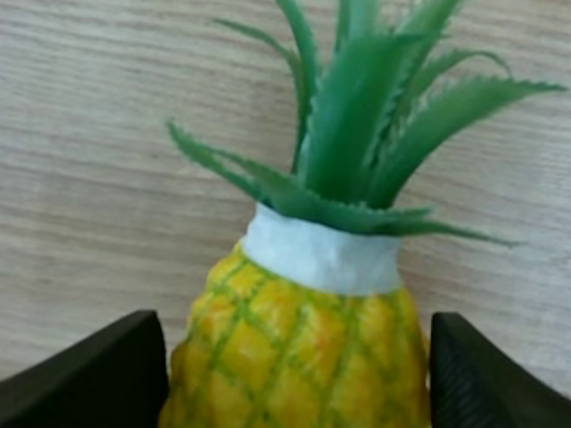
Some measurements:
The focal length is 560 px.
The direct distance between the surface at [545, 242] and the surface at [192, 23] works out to 11.7 centimeters.
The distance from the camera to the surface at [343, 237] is 10.4 centimeters.
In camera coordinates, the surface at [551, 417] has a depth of 6.8 centimeters.
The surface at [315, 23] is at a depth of 15.4 centimeters.
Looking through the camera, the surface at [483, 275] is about 15.1 centimeters away.
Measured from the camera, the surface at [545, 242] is 14.8 centimeters away.
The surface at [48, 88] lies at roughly 16.5 centimeters from the camera.
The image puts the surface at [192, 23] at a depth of 15.9 centimeters.
